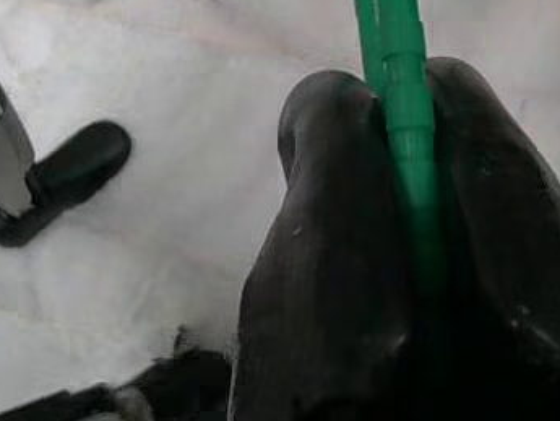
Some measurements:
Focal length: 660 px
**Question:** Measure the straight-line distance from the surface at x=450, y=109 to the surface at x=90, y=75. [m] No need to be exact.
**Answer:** The Euclidean distance from the surface at x=450, y=109 to the surface at x=90, y=75 measures 0.76 m.

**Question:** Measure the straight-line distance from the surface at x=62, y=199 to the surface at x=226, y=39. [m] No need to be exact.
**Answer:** The Euclidean distance from the surface at x=62, y=199 to the surface at x=226, y=39 measures 0.26 m.

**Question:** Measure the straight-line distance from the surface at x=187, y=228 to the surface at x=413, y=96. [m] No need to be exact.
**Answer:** The Euclidean distance from the surface at x=187, y=228 to the surface at x=413, y=96 measures 0.68 m.

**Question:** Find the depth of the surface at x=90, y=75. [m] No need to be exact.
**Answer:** Looking through the camera, the surface at x=90, y=75 is about 0.78 m away.

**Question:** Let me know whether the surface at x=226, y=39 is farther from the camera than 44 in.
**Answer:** no

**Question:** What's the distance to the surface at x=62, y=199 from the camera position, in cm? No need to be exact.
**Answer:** Along the camera's viewing axis, the surface at x=62, y=199 is 74 cm out.

